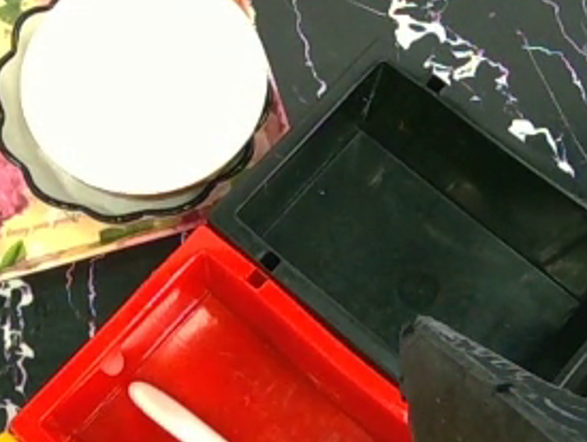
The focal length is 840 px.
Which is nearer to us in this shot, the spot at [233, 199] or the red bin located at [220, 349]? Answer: the spot at [233, 199]
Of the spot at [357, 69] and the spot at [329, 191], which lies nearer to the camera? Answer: the spot at [357, 69]
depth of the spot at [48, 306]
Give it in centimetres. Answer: roughly 42.5 cm
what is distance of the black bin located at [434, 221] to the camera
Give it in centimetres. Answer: roughly 44.6 cm
